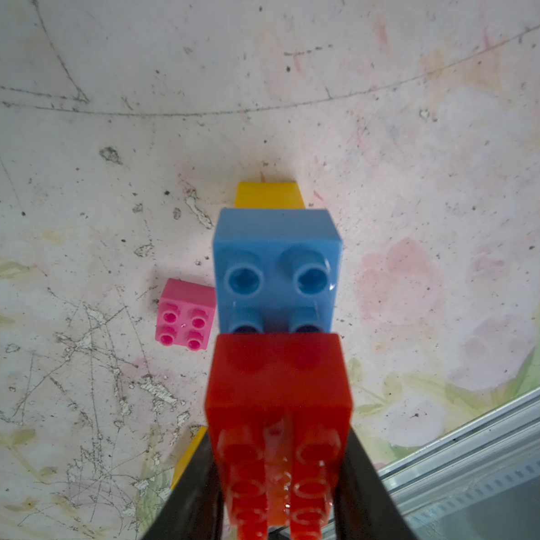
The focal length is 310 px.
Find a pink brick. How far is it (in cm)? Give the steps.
Pixel: (185, 313)
Edges: (180, 345), (191, 283)
Apparent size = sqrt((191 - 180)^2 + (345 - 283)^2) = 63 px
Physical size ≈ 3.6 cm
Depth = focal length * physical size / apparent size = 310 * 3.6 / 63 = 17.7 cm
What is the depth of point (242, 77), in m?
0.139
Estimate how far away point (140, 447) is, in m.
0.268
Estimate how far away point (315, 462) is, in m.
0.067
